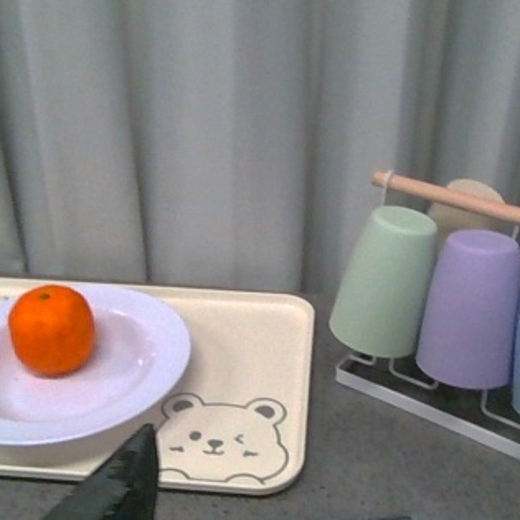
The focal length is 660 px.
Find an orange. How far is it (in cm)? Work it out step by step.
Position in the image: (52, 319)
Opposite edges: (38, 288), (66, 371)
Span in pixels = √((66 − 38)² + (371 − 288)²) = 88 px
Real span ≈ 7.7 cm
Distance from the camera = focal length × real span / span in pixels = 660 × 7.7 / 88 = 57.8 cm
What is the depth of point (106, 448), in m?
0.522
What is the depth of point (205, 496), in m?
0.483
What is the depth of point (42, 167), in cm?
69.0
